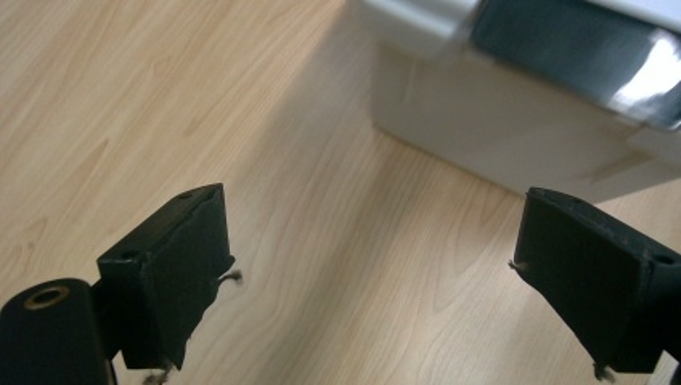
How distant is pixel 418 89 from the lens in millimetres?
180

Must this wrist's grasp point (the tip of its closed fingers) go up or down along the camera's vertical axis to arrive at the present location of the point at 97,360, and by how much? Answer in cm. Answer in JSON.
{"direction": "down", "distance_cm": 1.7}

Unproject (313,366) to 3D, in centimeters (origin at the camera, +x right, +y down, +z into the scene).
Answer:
(-1.6, 11.2, 22.2)

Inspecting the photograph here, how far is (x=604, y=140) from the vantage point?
14.6 centimetres

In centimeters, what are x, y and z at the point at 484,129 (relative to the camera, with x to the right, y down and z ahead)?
(7.7, -3.4, 18.5)

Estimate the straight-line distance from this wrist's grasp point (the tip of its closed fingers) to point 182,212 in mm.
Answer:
57

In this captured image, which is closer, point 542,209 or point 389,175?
point 542,209

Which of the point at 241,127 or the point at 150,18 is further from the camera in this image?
the point at 150,18

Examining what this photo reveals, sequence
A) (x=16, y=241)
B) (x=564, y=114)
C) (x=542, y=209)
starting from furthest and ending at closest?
(x=16, y=241) → (x=564, y=114) → (x=542, y=209)

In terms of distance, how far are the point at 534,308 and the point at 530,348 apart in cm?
2.5

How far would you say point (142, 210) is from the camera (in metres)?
0.25

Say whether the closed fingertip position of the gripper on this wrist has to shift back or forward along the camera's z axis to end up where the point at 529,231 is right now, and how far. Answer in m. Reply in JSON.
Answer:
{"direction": "back", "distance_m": 0.020}

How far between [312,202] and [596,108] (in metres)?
0.18

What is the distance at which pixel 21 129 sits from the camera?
275mm

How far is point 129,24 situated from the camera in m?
0.30

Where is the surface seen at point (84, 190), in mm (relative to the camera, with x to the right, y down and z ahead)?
(-192, -1, 260)

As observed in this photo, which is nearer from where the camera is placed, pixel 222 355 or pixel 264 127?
pixel 222 355

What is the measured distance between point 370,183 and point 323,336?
10.8 centimetres

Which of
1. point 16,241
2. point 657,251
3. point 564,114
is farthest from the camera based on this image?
point 16,241

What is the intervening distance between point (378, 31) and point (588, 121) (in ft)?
0.30

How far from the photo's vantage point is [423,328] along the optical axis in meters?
0.23

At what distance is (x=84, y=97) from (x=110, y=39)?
56mm

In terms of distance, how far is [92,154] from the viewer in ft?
0.88

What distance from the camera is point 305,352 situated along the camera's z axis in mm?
224

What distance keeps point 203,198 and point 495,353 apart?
0.21 m

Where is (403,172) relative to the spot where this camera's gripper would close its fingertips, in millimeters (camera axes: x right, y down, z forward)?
(36, -21, 138)

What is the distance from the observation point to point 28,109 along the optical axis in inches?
11.01
